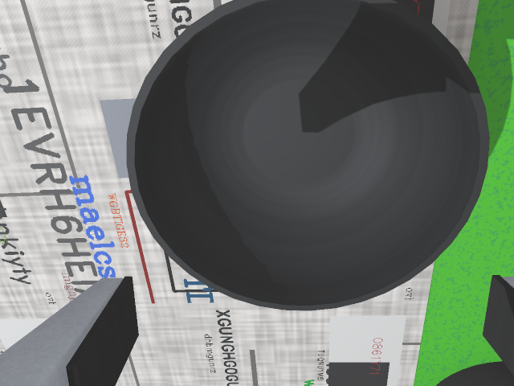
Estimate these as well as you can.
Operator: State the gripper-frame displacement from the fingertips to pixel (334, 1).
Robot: 1.0cm to the right, 7.7cm up and 5.5cm forward
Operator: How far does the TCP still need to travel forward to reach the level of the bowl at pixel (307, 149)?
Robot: 9.9cm
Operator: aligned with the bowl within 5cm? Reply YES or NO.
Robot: YES
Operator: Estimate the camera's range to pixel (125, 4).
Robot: 17.5cm
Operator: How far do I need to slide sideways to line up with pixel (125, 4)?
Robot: 6.8cm to the left
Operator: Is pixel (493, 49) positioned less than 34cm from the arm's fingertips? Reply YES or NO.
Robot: YES
